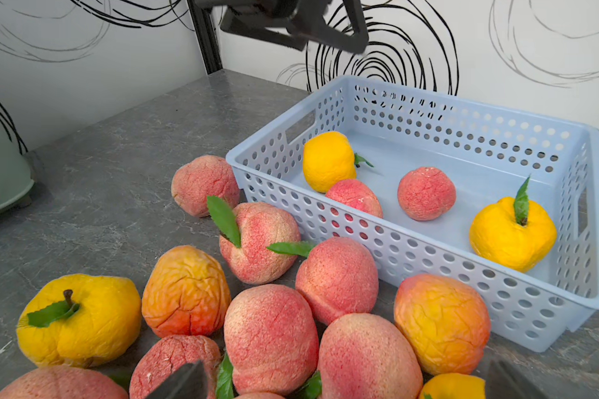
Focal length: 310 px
To be level with the pink peach at pixel x=369, y=369, the gripper must still advance 6 cm.
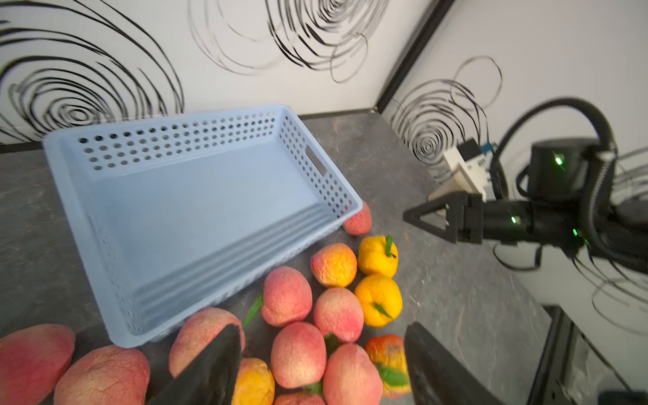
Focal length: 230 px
To be level with the red peach at pixel x=298, y=355, the gripper must still advance 9 cm.
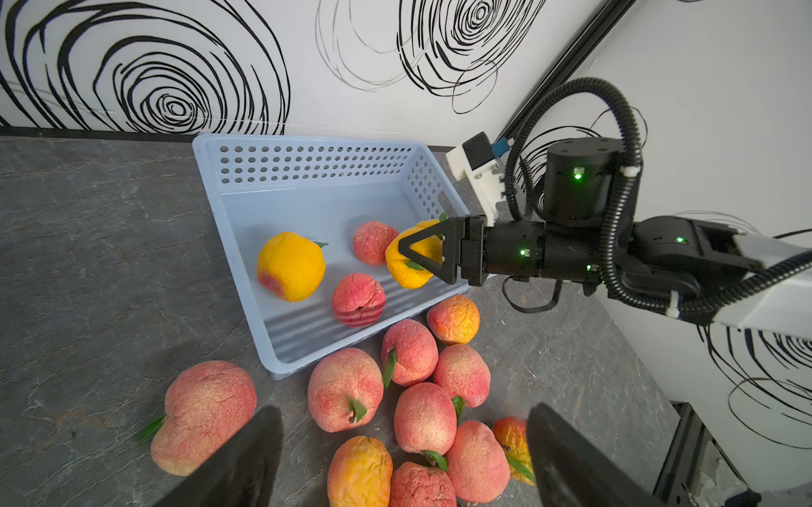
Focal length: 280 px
To be level with the pink peach at pixel x=359, y=298, the gripper must still advance 20 cm.
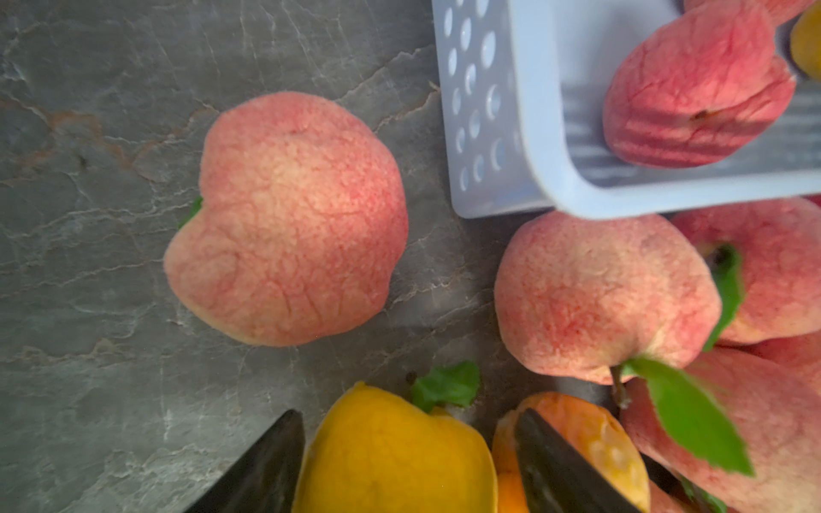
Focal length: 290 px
To be level with the basket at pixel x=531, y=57, the gripper must still advance 1 cm.
